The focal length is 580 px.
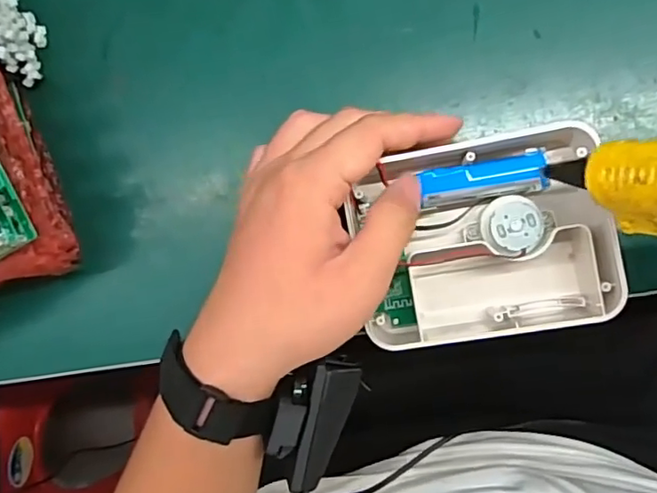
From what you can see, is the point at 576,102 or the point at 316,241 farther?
the point at 576,102

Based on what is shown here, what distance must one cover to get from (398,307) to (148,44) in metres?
0.220

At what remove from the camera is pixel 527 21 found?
0.325 m

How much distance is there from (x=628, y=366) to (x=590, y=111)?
22.6 centimetres

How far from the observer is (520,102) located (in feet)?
1.070

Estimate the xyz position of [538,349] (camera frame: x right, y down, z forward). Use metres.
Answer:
(0.167, 0.082, 0.465)

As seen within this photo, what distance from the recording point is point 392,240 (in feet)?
0.890

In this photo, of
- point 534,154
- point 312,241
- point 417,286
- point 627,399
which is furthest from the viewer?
point 627,399

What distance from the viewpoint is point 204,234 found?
0.349 m

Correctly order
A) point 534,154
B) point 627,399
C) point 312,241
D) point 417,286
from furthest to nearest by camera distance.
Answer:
point 627,399 > point 417,286 > point 534,154 > point 312,241

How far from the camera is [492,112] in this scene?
1.080 ft

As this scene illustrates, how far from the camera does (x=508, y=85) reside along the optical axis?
0.327 metres

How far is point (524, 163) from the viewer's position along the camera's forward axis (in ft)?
0.983

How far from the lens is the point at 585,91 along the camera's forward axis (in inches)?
12.71

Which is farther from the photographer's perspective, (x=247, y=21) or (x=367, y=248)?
(x=247, y=21)

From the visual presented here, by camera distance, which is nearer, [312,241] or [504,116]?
[312,241]

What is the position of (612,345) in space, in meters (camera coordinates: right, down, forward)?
(0.218, 0.076, 0.450)

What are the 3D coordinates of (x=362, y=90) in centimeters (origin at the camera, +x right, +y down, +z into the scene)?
(2.0, -9.1, 33.7)

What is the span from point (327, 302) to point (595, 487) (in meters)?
0.251

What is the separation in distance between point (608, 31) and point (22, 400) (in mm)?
726

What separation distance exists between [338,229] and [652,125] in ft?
0.610

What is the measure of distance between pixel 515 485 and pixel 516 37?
0.909ft

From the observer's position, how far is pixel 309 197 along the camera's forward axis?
0.851 ft
